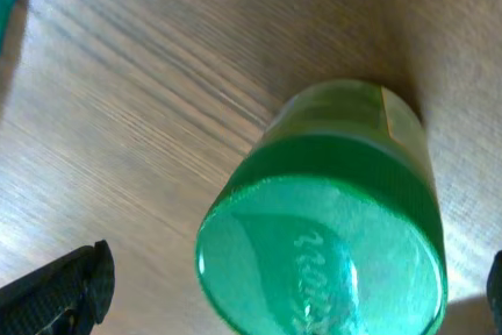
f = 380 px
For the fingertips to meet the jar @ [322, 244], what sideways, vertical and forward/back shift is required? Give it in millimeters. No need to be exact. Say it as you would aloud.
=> right by eight millimetres, up by ten millimetres, back by two millimetres
